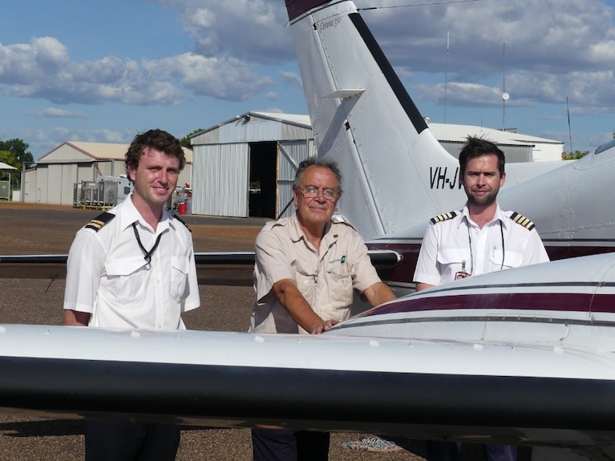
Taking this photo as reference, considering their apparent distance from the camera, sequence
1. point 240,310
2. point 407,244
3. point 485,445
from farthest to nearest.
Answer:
point 240,310 > point 407,244 > point 485,445

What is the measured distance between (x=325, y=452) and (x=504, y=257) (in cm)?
129

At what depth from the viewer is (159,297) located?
317 centimetres

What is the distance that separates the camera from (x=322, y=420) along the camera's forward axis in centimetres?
237

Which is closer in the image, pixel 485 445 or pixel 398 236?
pixel 485 445

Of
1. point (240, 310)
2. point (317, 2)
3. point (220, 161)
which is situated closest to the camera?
point (317, 2)

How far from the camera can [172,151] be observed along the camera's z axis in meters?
3.11

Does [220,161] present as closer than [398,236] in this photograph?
No

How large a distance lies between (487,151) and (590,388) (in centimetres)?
161

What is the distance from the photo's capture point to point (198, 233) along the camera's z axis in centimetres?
2850

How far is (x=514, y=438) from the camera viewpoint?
2544 mm

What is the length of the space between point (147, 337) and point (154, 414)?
334mm

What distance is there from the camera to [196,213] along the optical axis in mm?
46815

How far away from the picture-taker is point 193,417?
92.1 inches

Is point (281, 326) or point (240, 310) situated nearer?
point (281, 326)

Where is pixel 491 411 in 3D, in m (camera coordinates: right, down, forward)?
(0.55, 0.54, 2.32)

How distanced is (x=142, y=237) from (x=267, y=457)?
3.64 ft

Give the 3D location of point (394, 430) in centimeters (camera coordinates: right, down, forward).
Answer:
(27, 63, 247)

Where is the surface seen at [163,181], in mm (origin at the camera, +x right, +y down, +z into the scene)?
(-568, -193, 3096)

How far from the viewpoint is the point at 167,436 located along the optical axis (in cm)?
303

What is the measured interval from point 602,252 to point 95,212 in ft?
145

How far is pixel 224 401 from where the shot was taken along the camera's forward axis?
2304mm

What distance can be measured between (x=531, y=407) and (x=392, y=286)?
14.2ft
